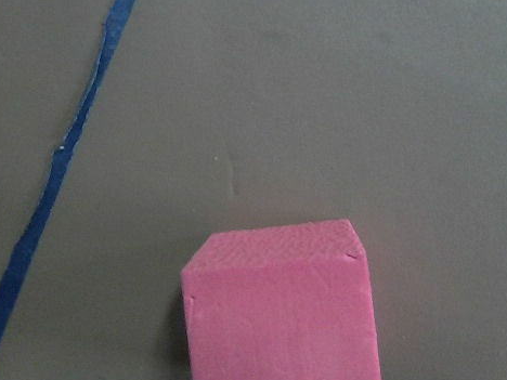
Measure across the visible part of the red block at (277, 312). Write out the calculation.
Real size: about 5.9 cm
Edges: (187, 322), (372, 302)
Apparent size = sqrt((372 - 187)^2 + (322 - 302)^2) = 186 px
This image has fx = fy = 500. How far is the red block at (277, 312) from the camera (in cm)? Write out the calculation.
Distance from the camera = focal length * real size / apparent size = 500 * 5.9 / 186 = 15.9 cm
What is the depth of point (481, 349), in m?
0.21
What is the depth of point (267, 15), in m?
0.22
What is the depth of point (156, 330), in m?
0.22
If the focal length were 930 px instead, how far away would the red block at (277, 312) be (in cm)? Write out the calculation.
Distance from the camera = focal length * real size / apparent size = 930 * 5.9 / 186 = 29.5 cm
